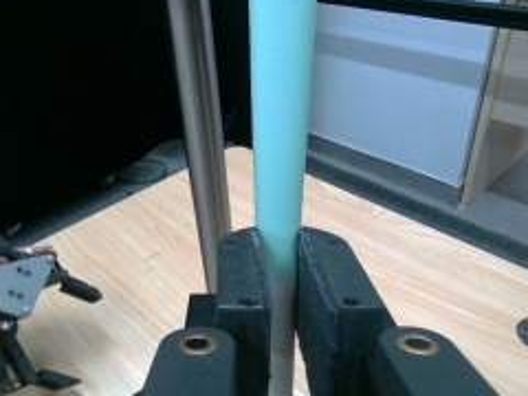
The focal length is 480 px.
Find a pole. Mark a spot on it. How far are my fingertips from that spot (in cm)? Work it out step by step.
Where the fingertips would meet: at (274, 264), depth ≈ 11.2 cm
Pole: at (201, 128), depth ≈ 22.2 cm
Forward = object depth - fingertip depth = 22.2 - 11.2 = 11.0 cm
Right of the fingertips ≈ -2.5 cm
Down from the fingertips ≈ -5.7 cm
Straight-line distance = √(forward² + right² + down²) = √(11.0² + (-2.5)² + (-5.7)²) = 12.6 cm
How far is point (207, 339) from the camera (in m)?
0.070
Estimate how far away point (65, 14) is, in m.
1.498
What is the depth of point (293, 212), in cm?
9.8
